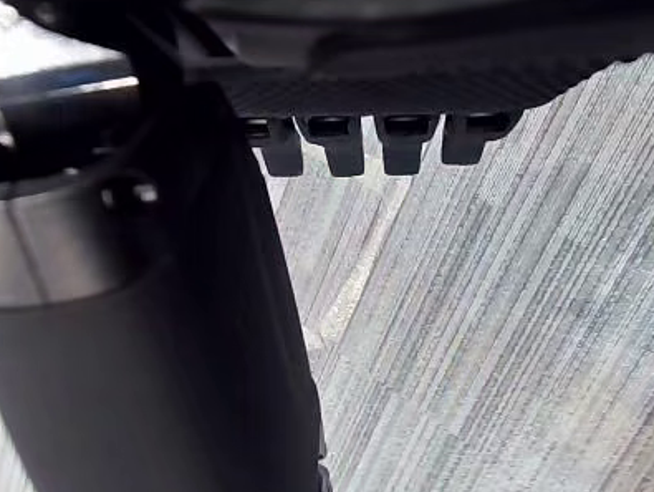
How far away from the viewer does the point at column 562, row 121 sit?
Its depth is about 51.4 centimetres.
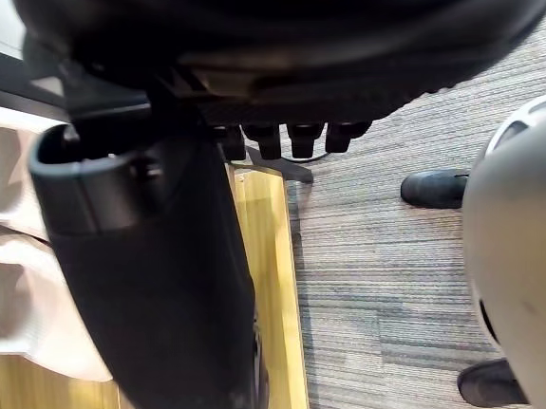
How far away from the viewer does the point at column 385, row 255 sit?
Its depth is about 53.7 centimetres.
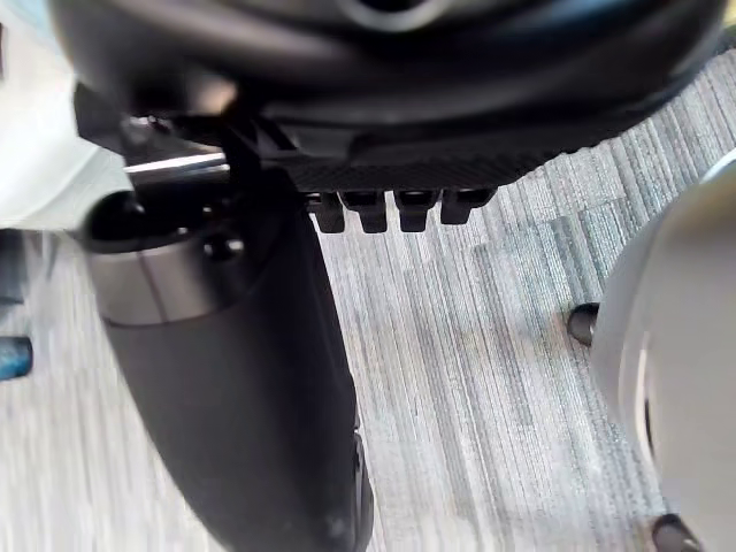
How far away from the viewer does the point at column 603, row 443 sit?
Its depth is about 50.5 centimetres.
